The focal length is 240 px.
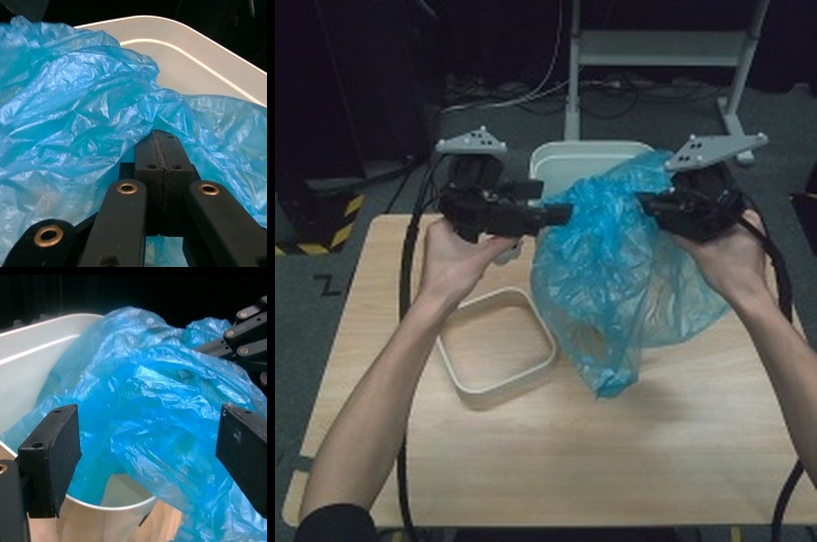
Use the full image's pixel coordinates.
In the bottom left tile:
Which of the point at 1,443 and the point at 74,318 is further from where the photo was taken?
the point at 74,318

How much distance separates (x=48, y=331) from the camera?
0.222 metres

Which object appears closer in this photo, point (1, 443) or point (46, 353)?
point (1, 443)

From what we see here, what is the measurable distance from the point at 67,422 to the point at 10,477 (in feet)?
0.102

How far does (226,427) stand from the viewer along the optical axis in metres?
0.096

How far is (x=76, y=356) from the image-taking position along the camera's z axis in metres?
0.221

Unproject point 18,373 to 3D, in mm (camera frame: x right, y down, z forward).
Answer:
(-102, -31, 210)

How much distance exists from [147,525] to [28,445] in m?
0.380

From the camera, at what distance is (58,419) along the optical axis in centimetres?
8.9

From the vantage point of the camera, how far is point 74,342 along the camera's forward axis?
243mm

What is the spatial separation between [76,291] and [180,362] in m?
1.364

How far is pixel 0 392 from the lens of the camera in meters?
0.201

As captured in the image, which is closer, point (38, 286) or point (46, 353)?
point (46, 353)

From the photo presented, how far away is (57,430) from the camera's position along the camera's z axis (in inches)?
3.14

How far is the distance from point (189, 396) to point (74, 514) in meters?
0.099

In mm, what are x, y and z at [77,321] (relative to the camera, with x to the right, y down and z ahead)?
(-58, -89, 245)

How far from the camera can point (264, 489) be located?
74mm
